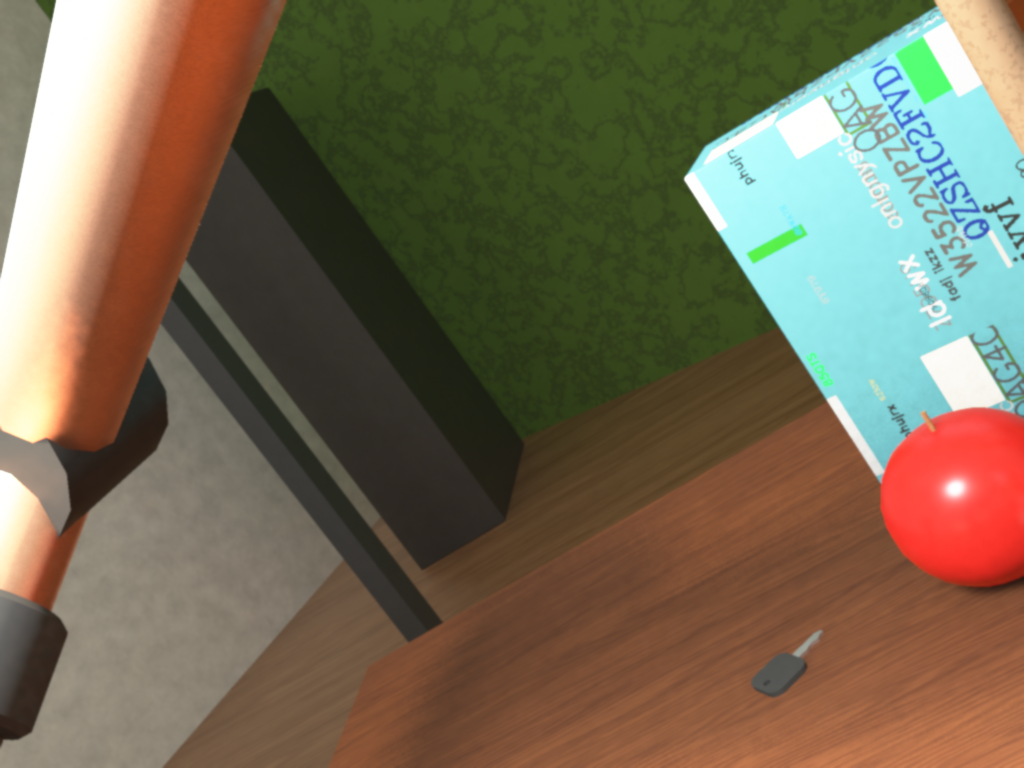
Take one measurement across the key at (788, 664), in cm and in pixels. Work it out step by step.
Actual span ≈ 4.6 cm
Endpoints: (761, 692), (822, 631)
Span in the image = √((822 - 761)² + (692 - 631)²) = 86 px
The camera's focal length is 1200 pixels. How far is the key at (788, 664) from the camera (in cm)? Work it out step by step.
Distance from the camera = focal length × actual span / span in the image = 1200 × 4.6 / 86 = 64.2 cm
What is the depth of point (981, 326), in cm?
62.7
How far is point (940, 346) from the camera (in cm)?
63.9
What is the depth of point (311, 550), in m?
4.000
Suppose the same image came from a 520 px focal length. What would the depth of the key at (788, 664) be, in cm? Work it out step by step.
Distance from the camera = focal length × actual span / span in the image = 520 × 4.6 / 86 = 27.8 cm
